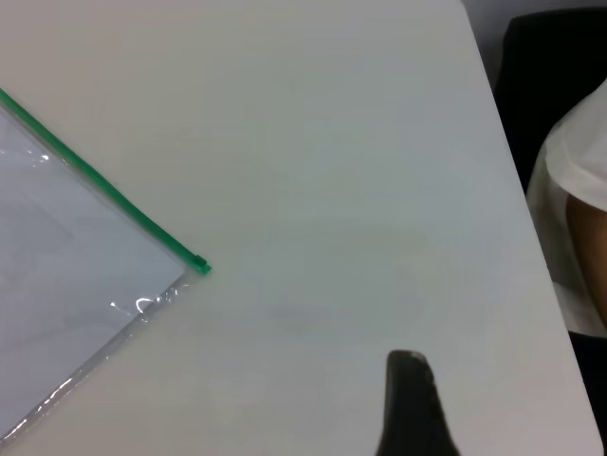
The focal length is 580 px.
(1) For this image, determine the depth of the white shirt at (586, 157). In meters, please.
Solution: 0.639 m.
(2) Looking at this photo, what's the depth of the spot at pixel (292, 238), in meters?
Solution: Close to 0.537 m.
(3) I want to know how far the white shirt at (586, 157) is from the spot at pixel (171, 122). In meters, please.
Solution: Approximately 0.451 m.
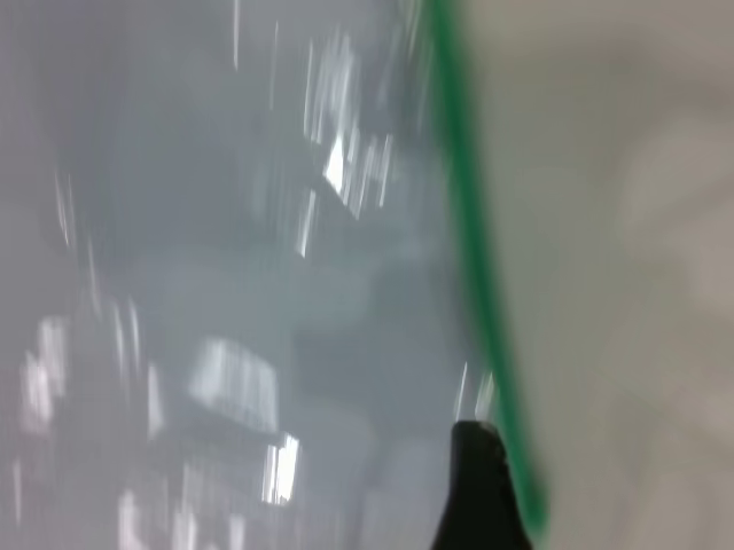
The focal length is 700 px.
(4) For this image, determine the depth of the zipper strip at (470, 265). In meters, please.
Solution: 0.225 m.
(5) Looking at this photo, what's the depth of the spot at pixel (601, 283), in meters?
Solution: Close to 0.227 m.
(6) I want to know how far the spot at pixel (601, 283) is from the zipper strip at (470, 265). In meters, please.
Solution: Approximately 0.043 m.
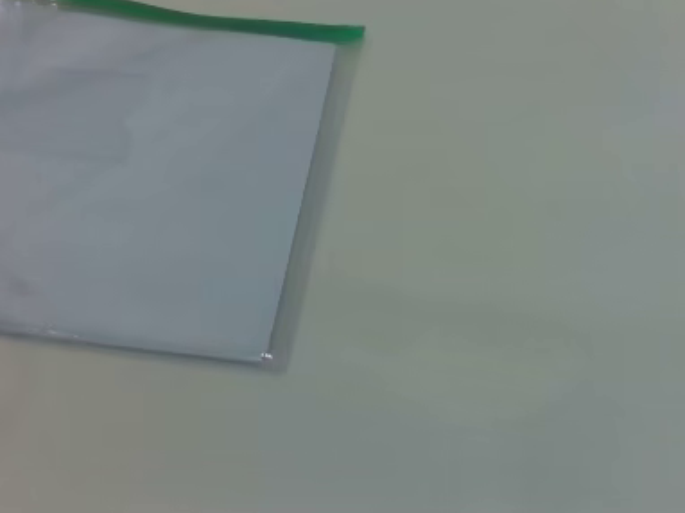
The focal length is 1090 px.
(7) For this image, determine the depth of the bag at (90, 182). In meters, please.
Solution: 0.592 m.
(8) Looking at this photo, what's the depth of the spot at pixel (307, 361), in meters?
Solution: Close to 0.527 m.
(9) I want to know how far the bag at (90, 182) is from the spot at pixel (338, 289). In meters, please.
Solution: Approximately 0.147 m.
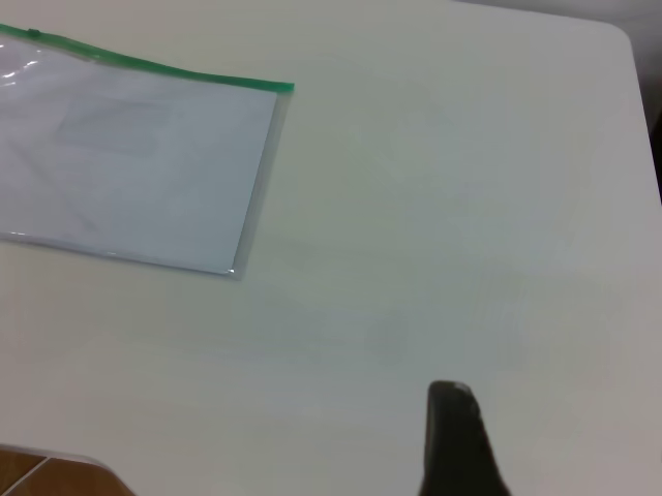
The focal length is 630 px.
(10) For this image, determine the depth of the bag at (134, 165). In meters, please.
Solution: 0.576 m.
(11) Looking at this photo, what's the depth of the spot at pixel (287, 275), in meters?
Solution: Close to 0.528 m.
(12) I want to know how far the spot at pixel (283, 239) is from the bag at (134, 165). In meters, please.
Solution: Approximately 0.156 m.
